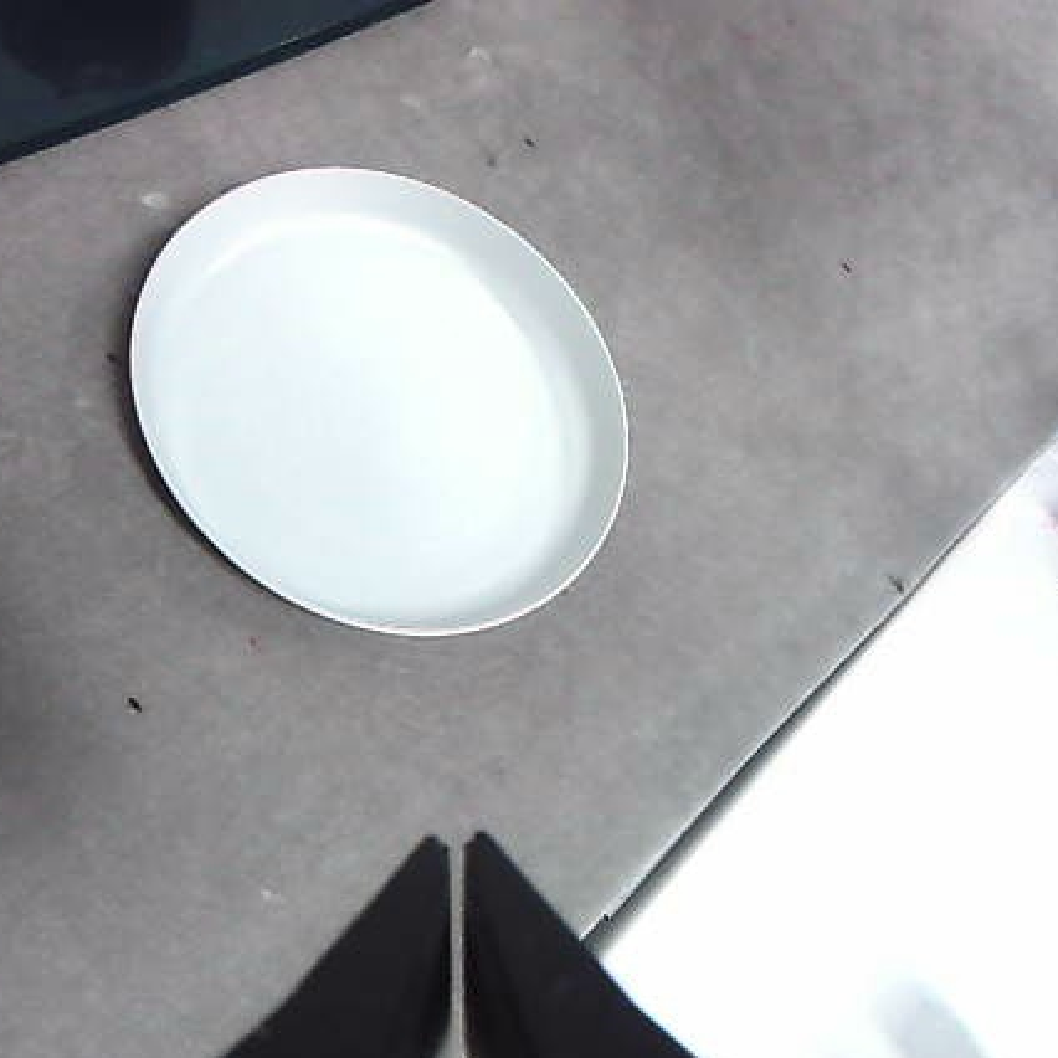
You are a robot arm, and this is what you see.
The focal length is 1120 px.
I'm about to grab the white-looking plate. How wide is it? 19.1 cm
Need depth of the white-looking plate from the camera. 42.2 cm
